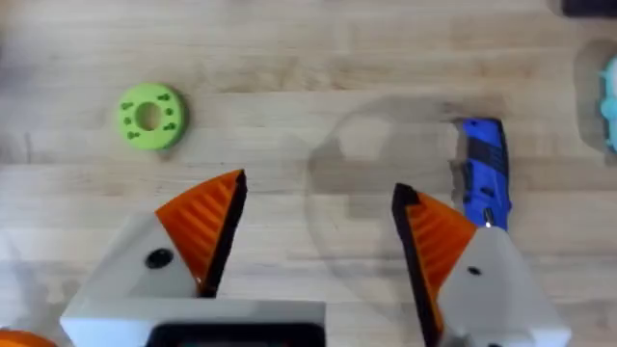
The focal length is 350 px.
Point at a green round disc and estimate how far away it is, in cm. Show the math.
Location: (150, 110)
Endpoints: (117, 116), (184, 116)
Span in the image = 184 − 117 = 67 px
Actual span ≈ 9.1 cm
Depth = focal length × actual span / span in the image = 350 × 9.1 / 67 = 47.5 cm
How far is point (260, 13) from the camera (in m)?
0.461
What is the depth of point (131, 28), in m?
0.477
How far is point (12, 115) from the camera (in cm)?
49.8
